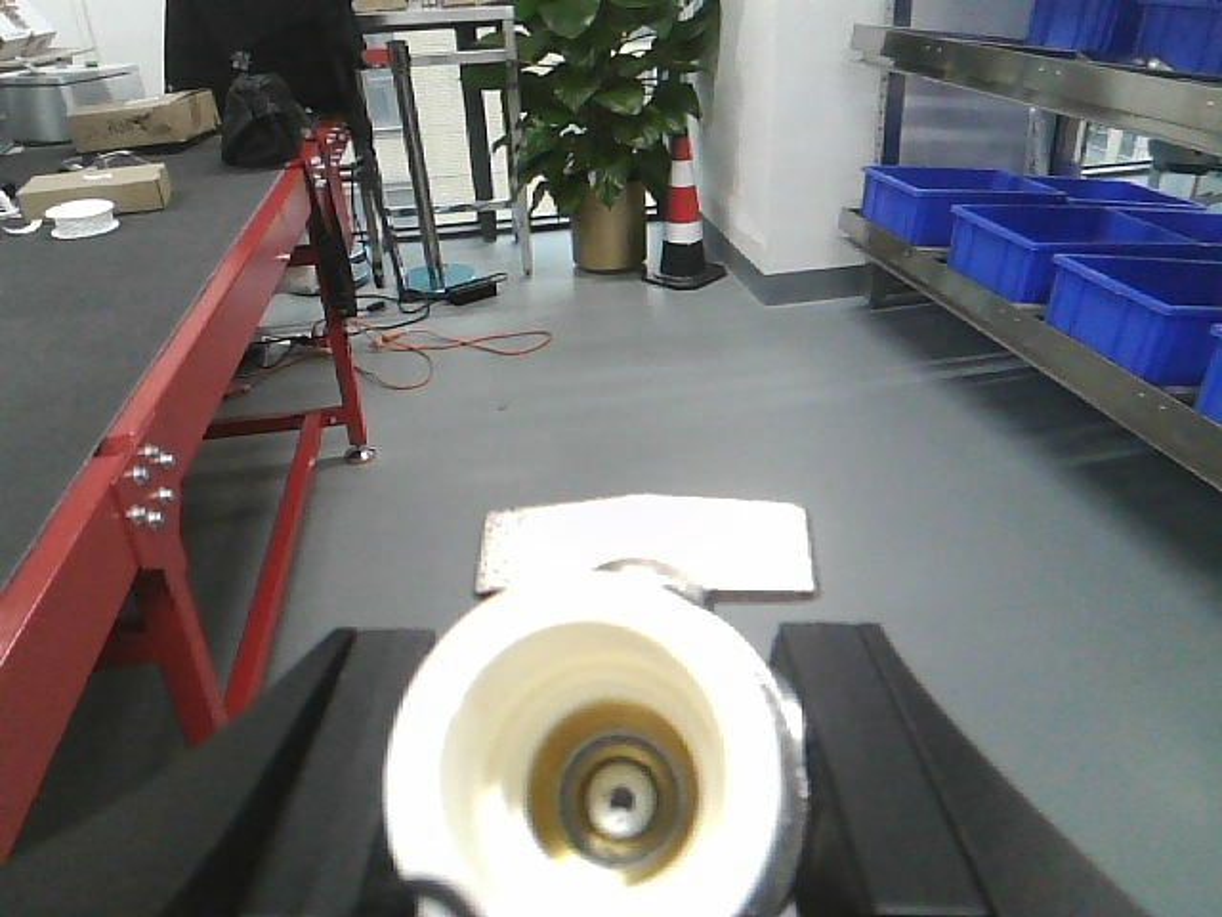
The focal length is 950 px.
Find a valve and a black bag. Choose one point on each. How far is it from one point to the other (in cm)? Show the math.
Valve: at (596, 767), depth ≈ 10.4 cm
Black bag: at (266, 119), depth ≈ 187.6 cm
Difference in the image plane ≈ 88.5 cm
Depth difference = 187.6 - 10.4 = 177.2 cm
Total distance = √(difference in the image plane² + depth difference²) = √(88.5² + 177.2²) = 198.1 cm
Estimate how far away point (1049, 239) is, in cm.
239.5
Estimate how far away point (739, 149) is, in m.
3.028
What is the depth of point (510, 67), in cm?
304.3
